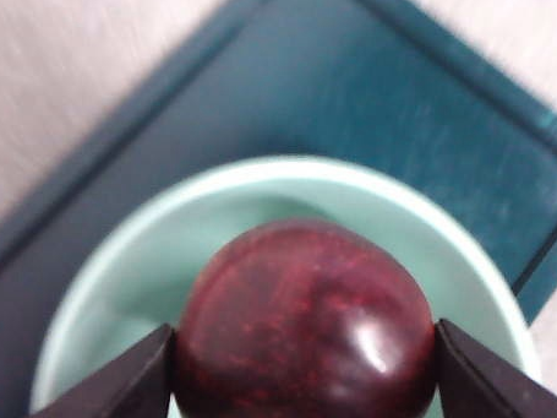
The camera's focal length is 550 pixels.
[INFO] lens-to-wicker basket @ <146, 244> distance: no wicker basket in this image
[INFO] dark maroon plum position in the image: <306, 346>
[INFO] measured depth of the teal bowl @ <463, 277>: 15.1 cm
